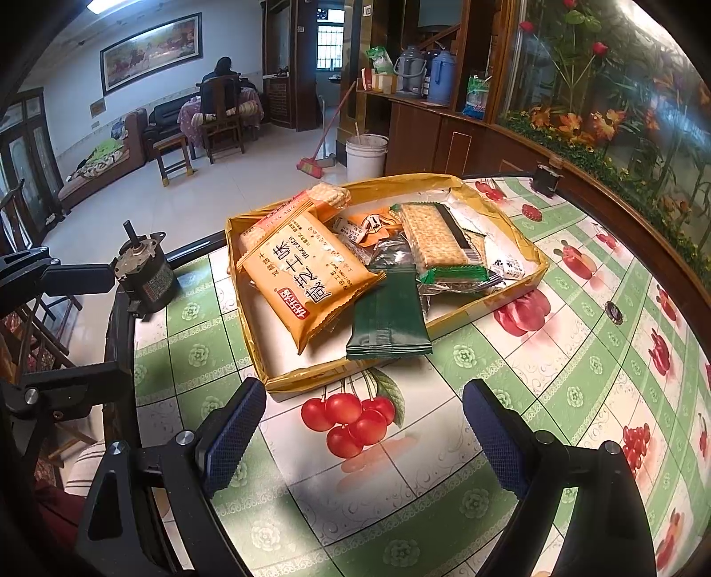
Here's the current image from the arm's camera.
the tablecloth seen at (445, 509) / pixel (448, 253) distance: 17.8cm
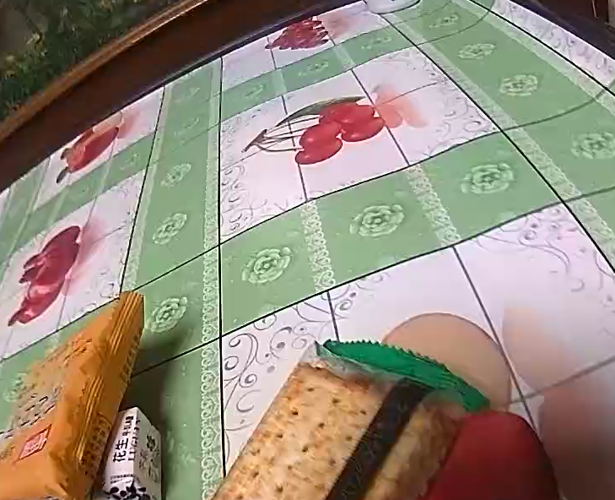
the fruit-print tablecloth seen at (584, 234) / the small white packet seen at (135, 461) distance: 16.9cm
